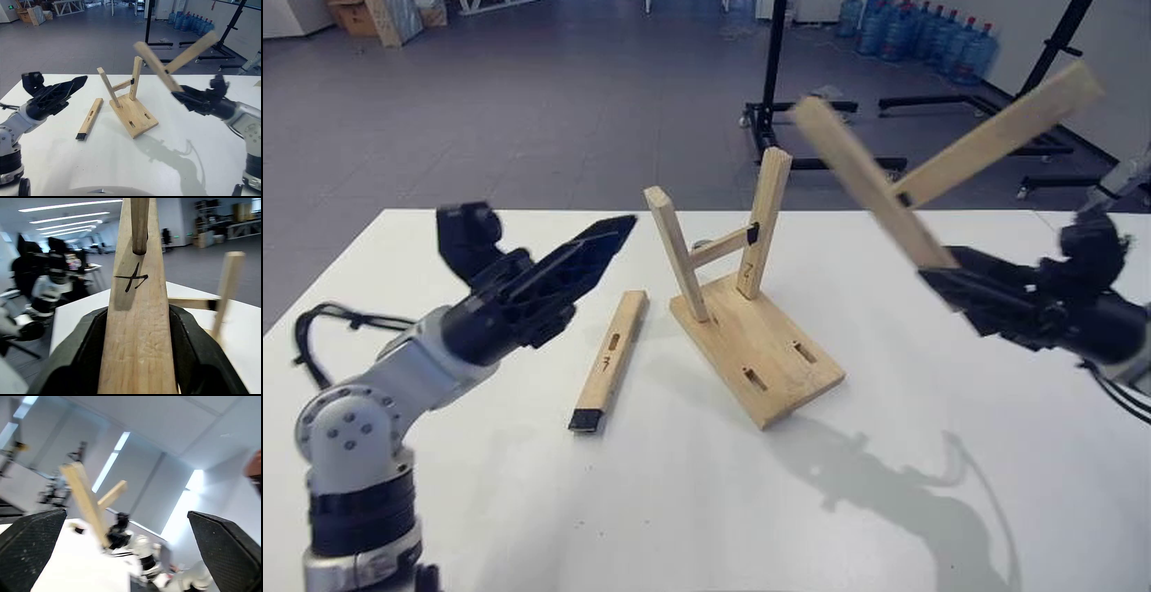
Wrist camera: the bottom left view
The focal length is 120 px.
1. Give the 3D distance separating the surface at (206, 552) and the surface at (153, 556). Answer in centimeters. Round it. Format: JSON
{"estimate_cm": 43}
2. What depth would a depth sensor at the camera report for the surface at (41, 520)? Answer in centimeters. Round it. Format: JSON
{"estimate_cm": 7}
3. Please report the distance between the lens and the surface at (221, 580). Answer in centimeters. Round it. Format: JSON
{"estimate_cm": 6}
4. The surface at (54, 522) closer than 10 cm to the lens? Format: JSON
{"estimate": true}
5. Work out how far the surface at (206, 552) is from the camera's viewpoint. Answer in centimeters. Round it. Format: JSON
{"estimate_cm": 7}
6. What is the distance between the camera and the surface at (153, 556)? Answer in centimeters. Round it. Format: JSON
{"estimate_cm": 47}
